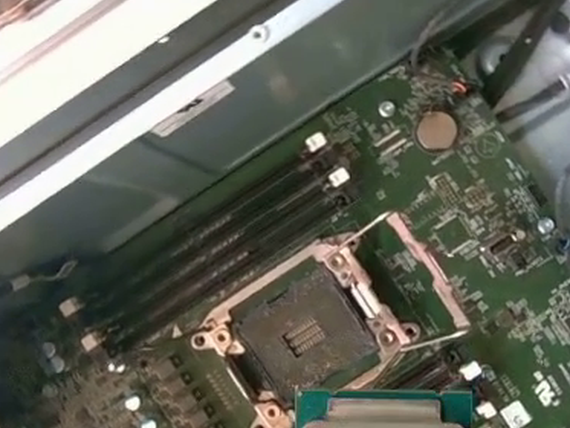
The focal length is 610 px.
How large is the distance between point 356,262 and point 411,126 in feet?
0.25

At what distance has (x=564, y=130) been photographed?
0.31 m

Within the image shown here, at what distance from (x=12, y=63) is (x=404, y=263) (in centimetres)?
24.4

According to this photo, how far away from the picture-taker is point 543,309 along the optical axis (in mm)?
298

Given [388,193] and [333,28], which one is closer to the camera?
[333,28]

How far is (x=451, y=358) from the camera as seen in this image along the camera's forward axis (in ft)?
0.97

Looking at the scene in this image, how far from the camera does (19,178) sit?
6.84 inches

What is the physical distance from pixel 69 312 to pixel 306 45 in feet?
0.60

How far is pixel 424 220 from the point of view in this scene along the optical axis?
0.31 m

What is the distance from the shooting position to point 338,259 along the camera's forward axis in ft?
1.00

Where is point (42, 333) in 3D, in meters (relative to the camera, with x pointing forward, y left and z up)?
(0.329, 0.127, -0.064)

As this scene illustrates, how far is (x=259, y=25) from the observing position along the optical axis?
6.61 inches

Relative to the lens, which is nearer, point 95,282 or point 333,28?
point 333,28

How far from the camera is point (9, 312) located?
0.31 meters

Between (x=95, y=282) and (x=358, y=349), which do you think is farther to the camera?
(x=95, y=282)

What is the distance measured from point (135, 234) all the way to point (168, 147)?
106 mm

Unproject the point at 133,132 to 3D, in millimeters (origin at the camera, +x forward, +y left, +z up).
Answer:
(172, 41, 22)
